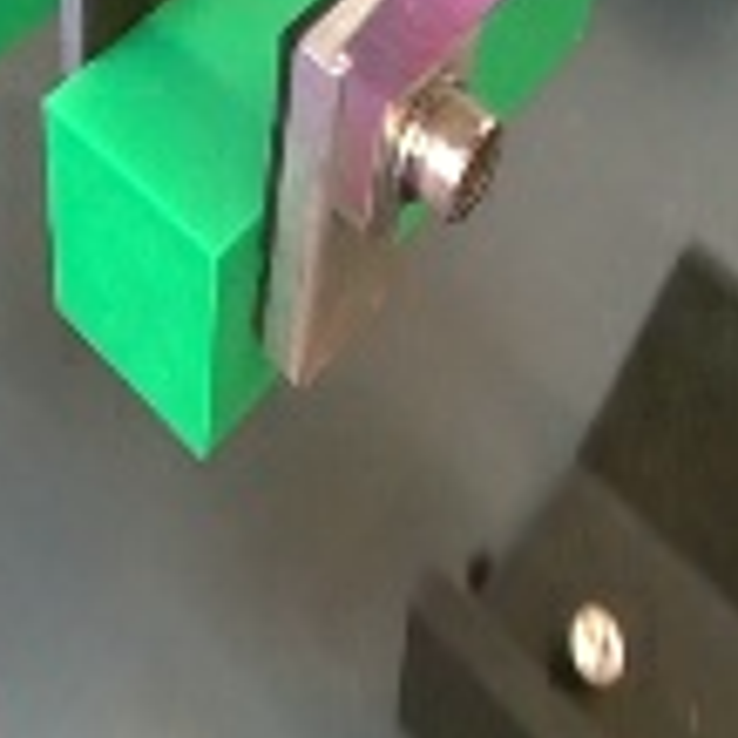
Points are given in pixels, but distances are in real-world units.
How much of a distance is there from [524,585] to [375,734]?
0.038 meters

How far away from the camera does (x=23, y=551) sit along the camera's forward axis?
231 mm

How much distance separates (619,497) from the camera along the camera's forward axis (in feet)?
0.767

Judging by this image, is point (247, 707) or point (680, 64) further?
point (680, 64)

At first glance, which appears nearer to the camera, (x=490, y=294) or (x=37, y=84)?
(x=490, y=294)

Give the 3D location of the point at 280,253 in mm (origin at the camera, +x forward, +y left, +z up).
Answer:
(133, 11, 11)

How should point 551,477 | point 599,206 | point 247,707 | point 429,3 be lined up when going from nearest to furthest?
point 429,3 → point 247,707 → point 551,477 → point 599,206

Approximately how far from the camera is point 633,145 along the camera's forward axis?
0.281 m

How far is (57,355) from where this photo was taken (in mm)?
252

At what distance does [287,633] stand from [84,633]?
44mm

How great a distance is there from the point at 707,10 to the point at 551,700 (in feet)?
0.582

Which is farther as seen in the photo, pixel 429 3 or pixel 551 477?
pixel 551 477

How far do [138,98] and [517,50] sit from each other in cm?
7.2

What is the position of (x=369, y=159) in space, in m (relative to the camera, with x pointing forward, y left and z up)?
(0.118, 0.000, 0.017)

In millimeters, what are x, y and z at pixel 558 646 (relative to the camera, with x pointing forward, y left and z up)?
(221, -37, -42)

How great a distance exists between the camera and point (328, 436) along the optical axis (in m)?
0.246

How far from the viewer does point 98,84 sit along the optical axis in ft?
0.463

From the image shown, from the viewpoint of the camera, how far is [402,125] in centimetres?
11.8

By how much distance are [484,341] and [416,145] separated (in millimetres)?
140

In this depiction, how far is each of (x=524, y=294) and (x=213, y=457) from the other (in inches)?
3.11

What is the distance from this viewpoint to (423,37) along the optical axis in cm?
11.9

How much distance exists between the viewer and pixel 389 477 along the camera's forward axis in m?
0.242

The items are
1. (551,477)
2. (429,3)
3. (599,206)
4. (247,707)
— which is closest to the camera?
(429,3)
